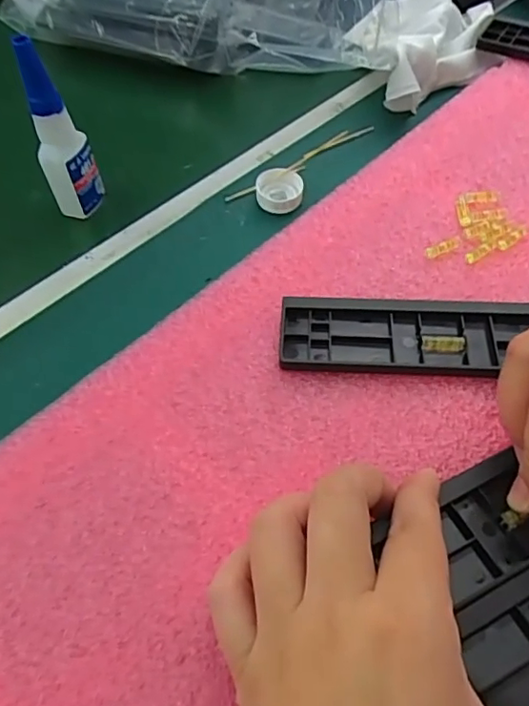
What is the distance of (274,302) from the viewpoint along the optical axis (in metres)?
0.303

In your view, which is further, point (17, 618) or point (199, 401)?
point (199, 401)

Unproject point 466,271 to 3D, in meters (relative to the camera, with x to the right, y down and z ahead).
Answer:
(0.112, -0.045, 0.314)

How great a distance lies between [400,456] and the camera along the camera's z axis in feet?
0.826

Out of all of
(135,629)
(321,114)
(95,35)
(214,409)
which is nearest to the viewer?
(135,629)

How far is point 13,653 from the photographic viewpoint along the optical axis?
0.684 ft

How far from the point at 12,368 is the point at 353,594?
9.09 inches

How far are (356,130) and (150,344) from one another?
0.236 m

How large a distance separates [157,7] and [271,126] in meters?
0.134

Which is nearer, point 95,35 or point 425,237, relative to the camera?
point 425,237

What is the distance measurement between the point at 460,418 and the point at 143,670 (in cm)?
17.0

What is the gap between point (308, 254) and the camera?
1.062 feet

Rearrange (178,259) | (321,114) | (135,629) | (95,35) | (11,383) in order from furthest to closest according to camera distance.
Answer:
(95,35)
(321,114)
(178,259)
(11,383)
(135,629)

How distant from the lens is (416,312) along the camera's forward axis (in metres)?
0.288

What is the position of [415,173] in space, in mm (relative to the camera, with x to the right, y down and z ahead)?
(96, -115, 360)

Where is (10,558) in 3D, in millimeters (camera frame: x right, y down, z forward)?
(-104, 84, 227)

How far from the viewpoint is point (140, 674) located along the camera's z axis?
20.5 cm

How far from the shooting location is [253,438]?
258 millimetres

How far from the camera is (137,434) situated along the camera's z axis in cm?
26.1

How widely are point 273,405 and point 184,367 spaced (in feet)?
0.163

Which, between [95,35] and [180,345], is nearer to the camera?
[180,345]

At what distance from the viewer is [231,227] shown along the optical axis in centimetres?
36.8
